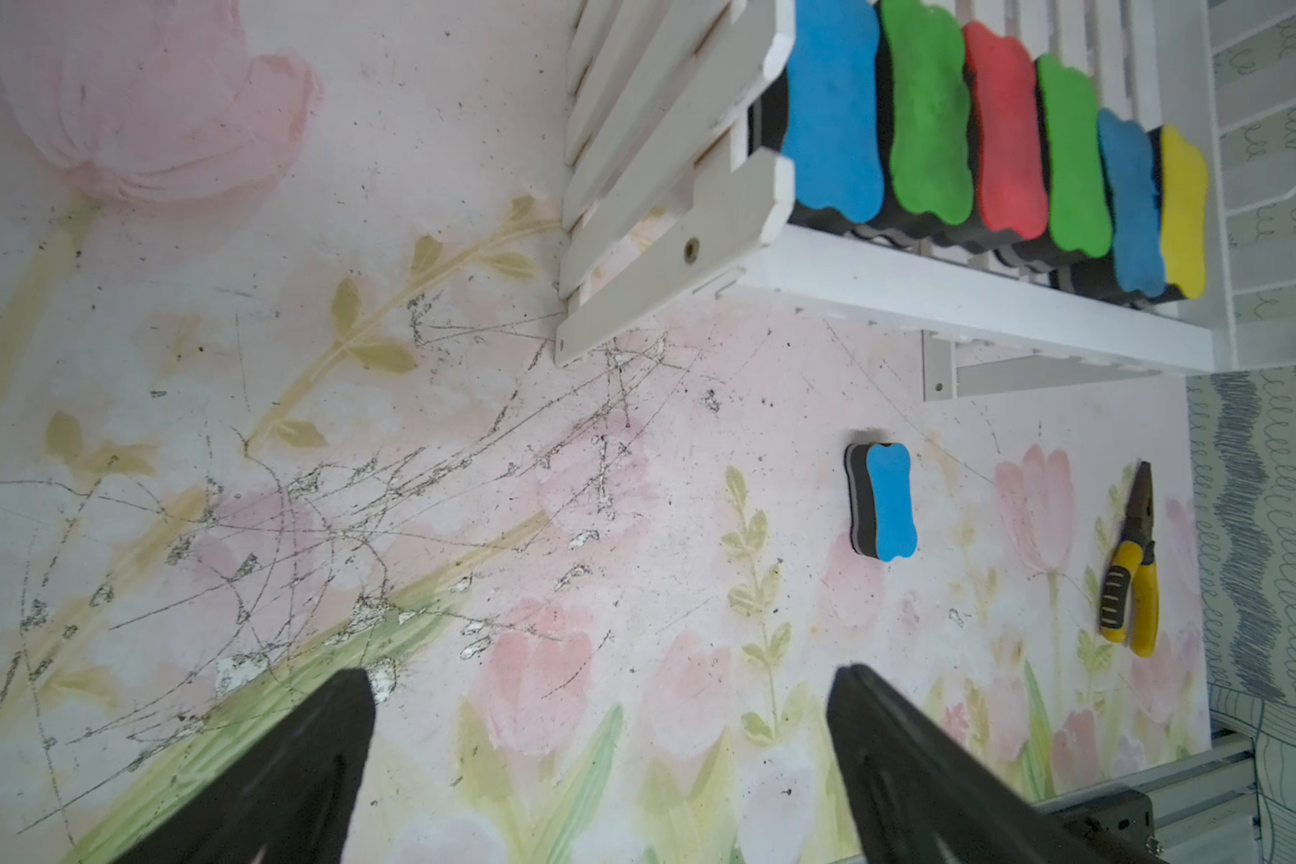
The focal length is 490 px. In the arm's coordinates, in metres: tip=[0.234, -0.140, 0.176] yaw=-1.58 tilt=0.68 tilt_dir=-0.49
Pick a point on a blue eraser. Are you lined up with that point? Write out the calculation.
Blue eraser: pixel (877, 463)
Going straight down, the gripper lands at: (489, 568)
Error right in the picture ≈ 0.246 m
Error up in the picture ≈ 0.052 m
Picture right, in the arm's axes = (cos(yaw), sin(yaw)) = (cos(-1.58), sin(-1.58)) = (-0.009, -1.000)
Picture up, in the arm's axes = (-sin(yaw), cos(yaw)) = (1.000, -0.009)
Move = error right * picture right + error up * picture up = 0.246 * (-0.009, -1.000) + 0.052 * (1.000, -0.009) = (0.050, -0.246) m
Target = tip + move = (0.234, -0.140) + (0.050, -0.246) = (0.284, -0.386) m
Length of the move = sqrt(0.050^2 + (-0.246)^2) = 0.251 m
Lined up (within 0.02 m)? 0.251 >= 0.02, so no
